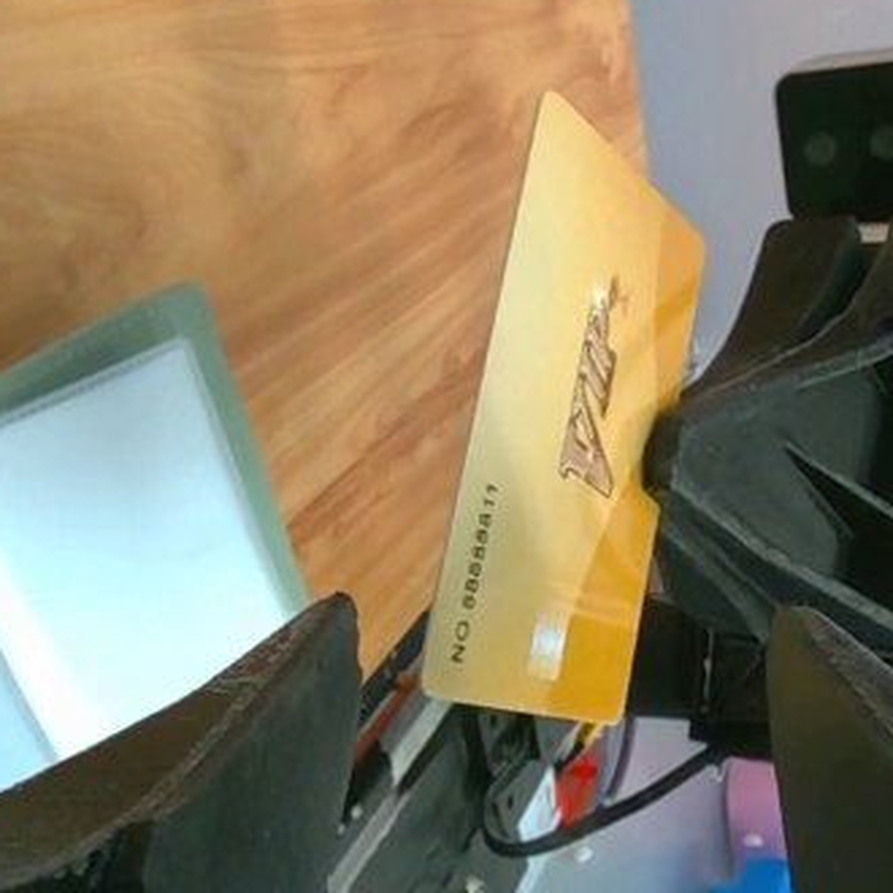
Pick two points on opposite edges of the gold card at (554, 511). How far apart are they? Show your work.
Physical span ≈ 8.4 cm
Edges: (518, 710), (620, 154)
Span in the image = √((620 - 518)² + (710 - 154)²) = 565 px
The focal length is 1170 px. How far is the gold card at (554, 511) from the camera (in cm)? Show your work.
Distance from the camera = focal length × physical span / span in the image = 1170 × 8.4 / 565 = 17.4 cm
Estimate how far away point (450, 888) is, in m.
0.44
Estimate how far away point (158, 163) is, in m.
0.29
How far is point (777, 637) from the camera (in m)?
0.14
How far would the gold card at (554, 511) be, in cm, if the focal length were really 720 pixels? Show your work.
Distance from the camera = focal length × physical span / span in the image = 720 × 8.4 / 565 = 10.7 cm
